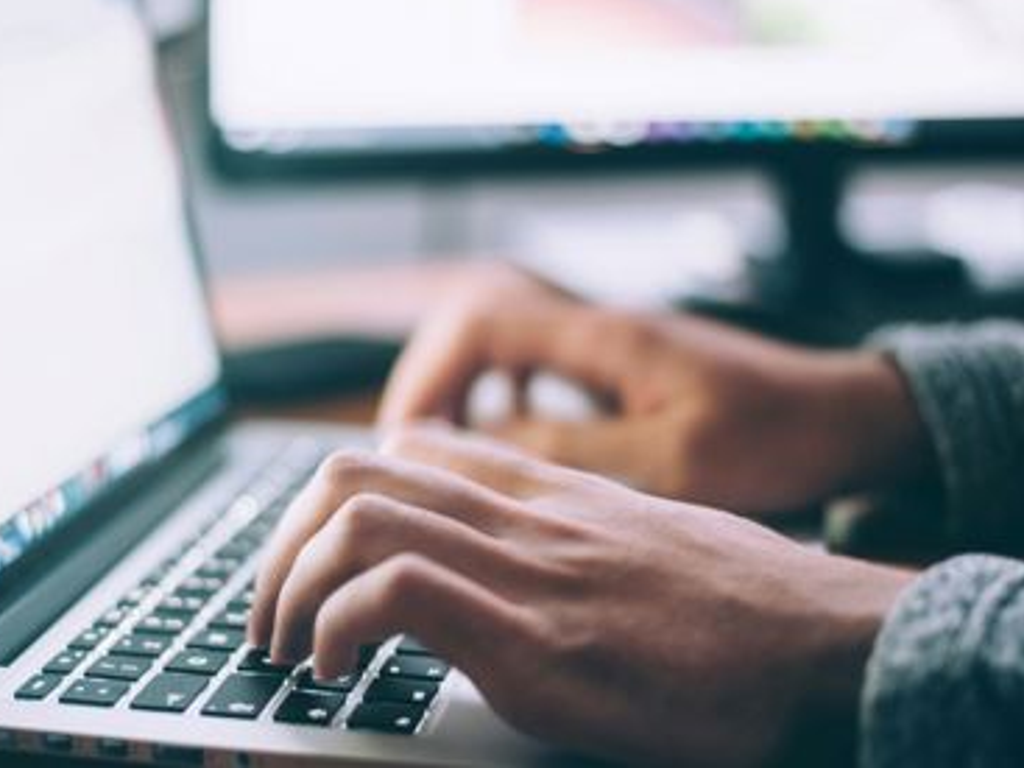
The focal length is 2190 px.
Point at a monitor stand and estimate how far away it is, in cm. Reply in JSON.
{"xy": [835, 258], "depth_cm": 108.8}
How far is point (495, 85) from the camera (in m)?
1.013
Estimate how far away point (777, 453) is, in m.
0.822
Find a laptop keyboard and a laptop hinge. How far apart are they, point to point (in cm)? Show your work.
Laptop keyboard: pixel (216, 657), depth ~ 66.0 cm
Laptop hinge: pixel (87, 565), depth ~ 73.2 cm
Offset in the image plane ~ 5.4 cm
Depth offset = 73.2 - 66.0 = 7.2 cm
Distance = sqrt(offset in the image plane**2 + depth offset**2) = sqrt(5.4**2 + 7.2**2) = 9.0 cm
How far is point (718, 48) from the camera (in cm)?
101.1
